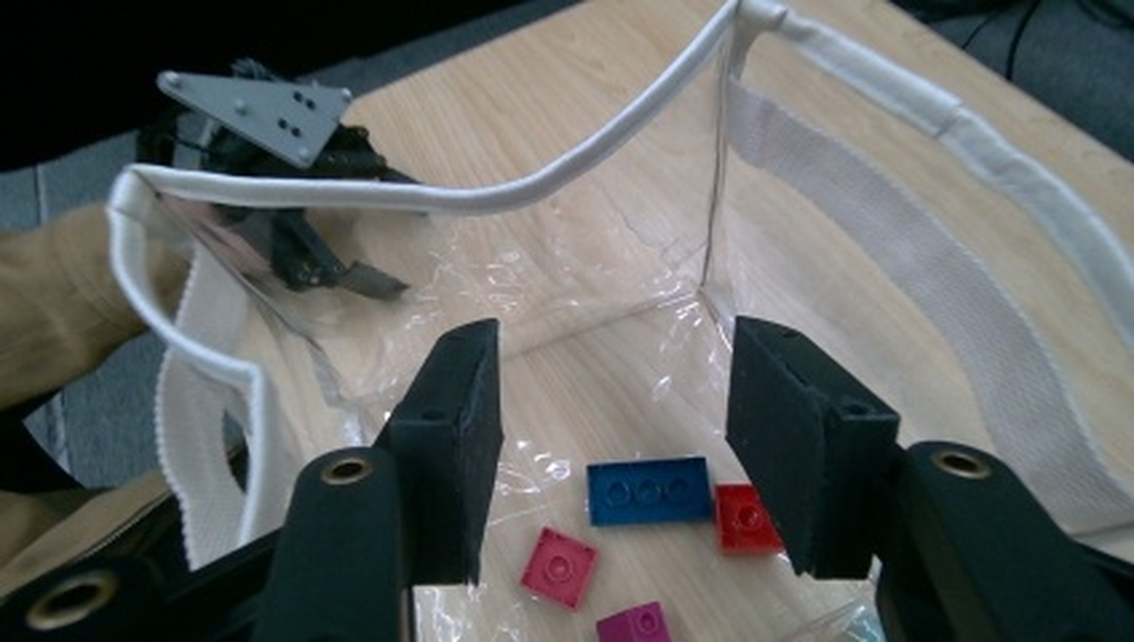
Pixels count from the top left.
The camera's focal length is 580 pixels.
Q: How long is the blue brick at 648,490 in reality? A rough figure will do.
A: 6 centimeters
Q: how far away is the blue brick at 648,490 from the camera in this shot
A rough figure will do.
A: 31 centimeters
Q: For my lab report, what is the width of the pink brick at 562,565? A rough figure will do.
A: 3 centimeters
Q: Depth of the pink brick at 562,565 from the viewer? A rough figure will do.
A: 29 centimeters
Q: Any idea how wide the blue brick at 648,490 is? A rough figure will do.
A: 3 centimeters
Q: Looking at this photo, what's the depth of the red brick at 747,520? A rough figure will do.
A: 29 centimeters
